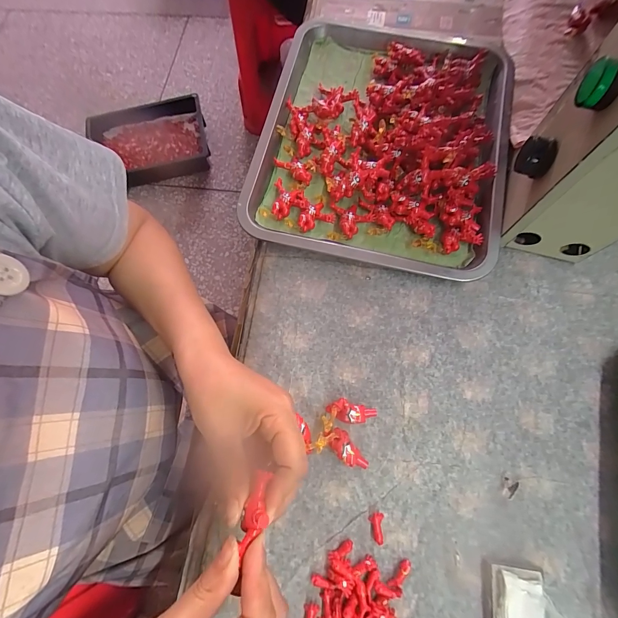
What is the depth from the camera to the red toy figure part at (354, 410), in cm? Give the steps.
Opposite edges: (331, 402), (375, 416)
True size across the line of sight ≈ 4.1 cm
Apparent size = sqrt((375 - 331)^2 + (416 - 402)^2) = 46 px
Focal length ≈ 330 px
Distance = focal length * true size / apparent size = 330 * 4.1 / 46 = 29.4 cm
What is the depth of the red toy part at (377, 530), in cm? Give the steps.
Opposite edges: (378, 511), (377, 545)
True size across the line of sight ≈ 2.8 cm
Apparent size = sqrt((378 - 377)^2 + (545 - 511)^2) = 34 px
Distance = focal length * true size / apparent size = 330 * 2.8 / 34 = 27.2 cm
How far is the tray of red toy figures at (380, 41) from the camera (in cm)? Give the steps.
Opposite edges: (254, 150), (505, 191)
True size across the line of sight ≈ 28.2 cm
Apparent size = sqrt((505 - 254)^2 + (191 - 150)^2) = 254 px
Distance = focal length * true size / apparent size = 330 * 28.2 / 254 = 36.6 cm
